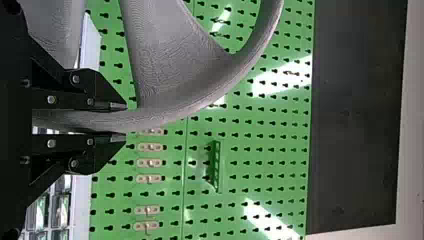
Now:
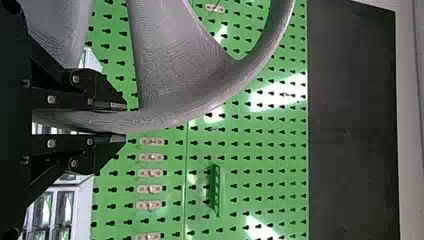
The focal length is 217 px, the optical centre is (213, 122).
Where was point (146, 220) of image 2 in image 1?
[146, 193]
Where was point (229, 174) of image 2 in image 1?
[229, 151]
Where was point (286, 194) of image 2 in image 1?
[286, 173]
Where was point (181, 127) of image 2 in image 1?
hidden
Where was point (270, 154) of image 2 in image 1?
[271, 132]
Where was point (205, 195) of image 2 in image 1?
[205, 171]
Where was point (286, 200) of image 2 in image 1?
[285, 179]
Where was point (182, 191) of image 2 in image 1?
[182, 166]
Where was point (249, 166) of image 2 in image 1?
[250, 144]
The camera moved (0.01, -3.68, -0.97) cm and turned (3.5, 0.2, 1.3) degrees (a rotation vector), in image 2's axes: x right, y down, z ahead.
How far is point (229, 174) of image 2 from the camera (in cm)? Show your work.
Same point in image 1: (229, 151)
Lens distortion: small
Corrected for the turn = (229, 151) rotated by (-3.5, -0.2, -1.3) degrees = (229, 164)
Disparity in y = 164 − 174 = -10 px
Pixels from centre = 164 − 122 = 42 px
Depth = (focal length × move down − pixels from centre × move ahead) ÷ disparity = (217 × (-3.68) − 42 × (-0.97)) ÷ (-10) = (-798.56 − (-40.74)) ÷ (-10) = -757.82 ÷ (-10) = 75.8 cm
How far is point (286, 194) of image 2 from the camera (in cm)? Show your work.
Same point in image 1: (286, 173)
Lens distortion: small
Corrected for the turn = (286, 173) rotated by (-3.5, -0.2, -1.3) degrees = (288, 185)
Disparity in y = 185 − 194 = -9 px, too small to triangulate
Estimated depth ≈ 81.4 cm
